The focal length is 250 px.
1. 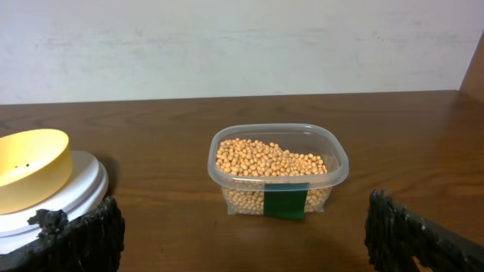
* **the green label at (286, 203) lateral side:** right
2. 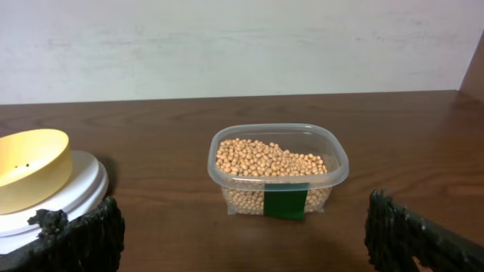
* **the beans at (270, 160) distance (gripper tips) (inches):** 8
